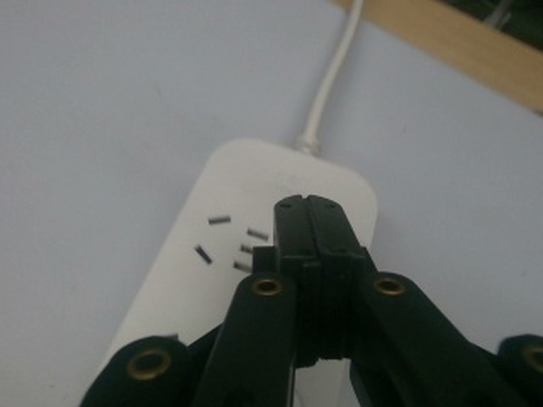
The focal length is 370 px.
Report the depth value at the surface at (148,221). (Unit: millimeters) about 157 mm
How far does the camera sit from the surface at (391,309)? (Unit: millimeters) about 63 mm
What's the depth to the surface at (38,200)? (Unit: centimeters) about 15.5 cm
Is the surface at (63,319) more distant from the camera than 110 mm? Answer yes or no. yes
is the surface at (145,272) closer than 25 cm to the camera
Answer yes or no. yes
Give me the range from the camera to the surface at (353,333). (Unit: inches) about 2.8 in
